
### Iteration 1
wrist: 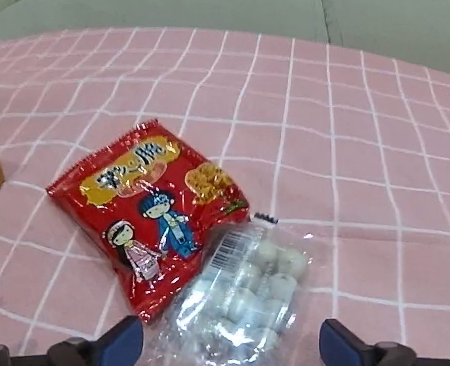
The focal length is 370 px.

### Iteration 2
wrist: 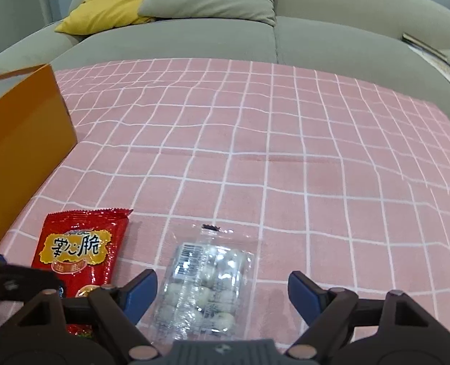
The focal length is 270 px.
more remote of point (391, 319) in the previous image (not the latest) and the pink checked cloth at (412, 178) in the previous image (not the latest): The pink checked cloth at (412, 178) in the previous image (not the latest).
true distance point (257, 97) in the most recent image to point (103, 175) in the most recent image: 228 millimeters.
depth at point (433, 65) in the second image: 589 millimeters.
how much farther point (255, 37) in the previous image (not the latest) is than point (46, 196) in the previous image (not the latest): 176 millimeters.
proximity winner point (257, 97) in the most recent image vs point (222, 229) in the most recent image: Point (222, 229) in the most recent image.
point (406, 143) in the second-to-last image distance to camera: 270 millimeters.
